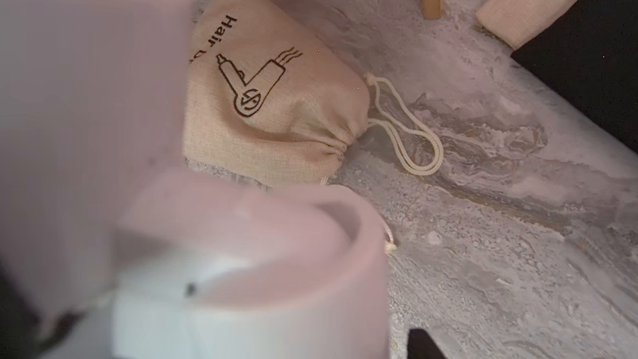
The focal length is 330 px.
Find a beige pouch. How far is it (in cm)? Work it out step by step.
Location: (277, 107)
Edge pixels: (211, 164), (313, 34)
Apparent span = sqrt((313 - 211)^2 + (164 - 34)^2) = 165 px
Real span: about 13.8 cm
Depth = focal length * real span / apparent span = 330 * 13.8 / 165 = 27.6 cm
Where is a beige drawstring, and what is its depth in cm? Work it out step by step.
Location: (419, 170)
Edge pixels: (374, 97), (436, 170)
Apparent span = sqrt((436 - 374)^2 + (170 - 97)^2) = 96 px
Real span: about 8.4 cm
Depth = focal length * real span / apparent span = 330 * 8.4 / 96 = 28.9 cm
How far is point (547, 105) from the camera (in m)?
0.25
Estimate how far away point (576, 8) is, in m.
0.24
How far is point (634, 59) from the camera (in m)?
0.22
